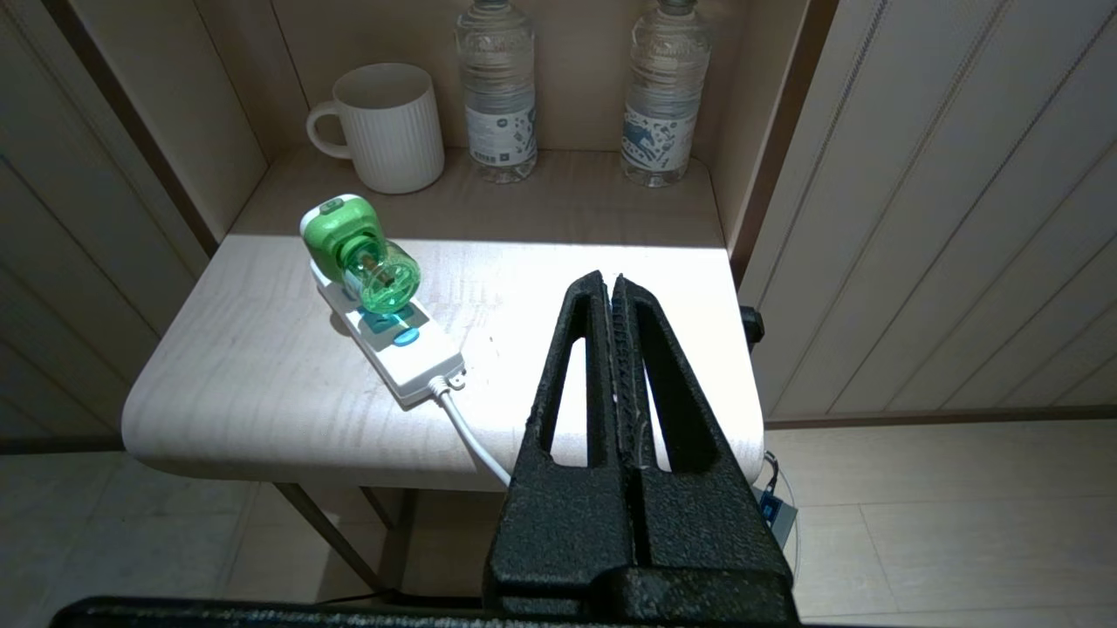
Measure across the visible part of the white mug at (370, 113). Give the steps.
Physical size ≈ 11.4 cm
Edge pixels: (362, 66), (384, 192)
Size in pixels = √((384 - 362)² + (192 - 66)²) = 128 px
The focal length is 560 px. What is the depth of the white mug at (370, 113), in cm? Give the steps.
Depth = focal length × physical size / size in pixels = 560 × 11.4 / 128 = 49.9 cm
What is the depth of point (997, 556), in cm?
105.9
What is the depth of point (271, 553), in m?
1.021
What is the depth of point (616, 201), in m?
0.543
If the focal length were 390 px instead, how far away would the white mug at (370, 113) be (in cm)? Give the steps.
Depth = focal length × physical size / size in pixels = 390 × 11.4 / 128 = 34.7 cm
